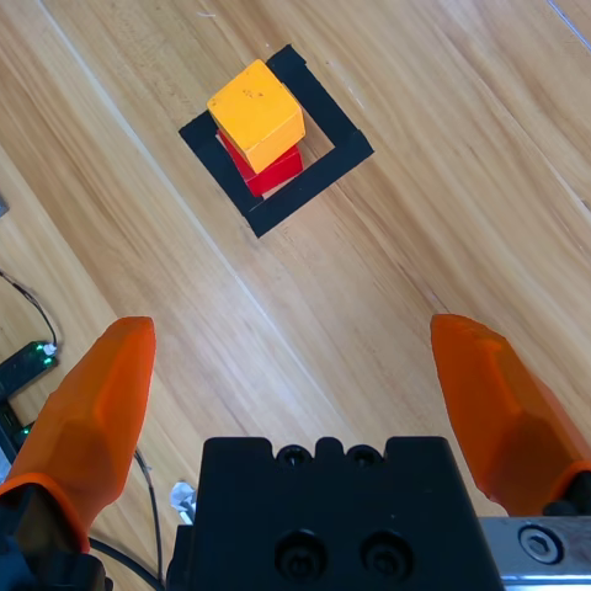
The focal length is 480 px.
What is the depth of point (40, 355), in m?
0.352
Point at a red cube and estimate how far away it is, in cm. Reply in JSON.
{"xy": [287, 166], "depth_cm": 32.6}
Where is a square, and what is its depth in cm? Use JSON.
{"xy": [262, 212], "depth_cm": 34.7}
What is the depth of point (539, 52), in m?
0.325
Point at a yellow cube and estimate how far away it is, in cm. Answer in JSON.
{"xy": [256, 111], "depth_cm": 26.8}
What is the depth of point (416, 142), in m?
0.334
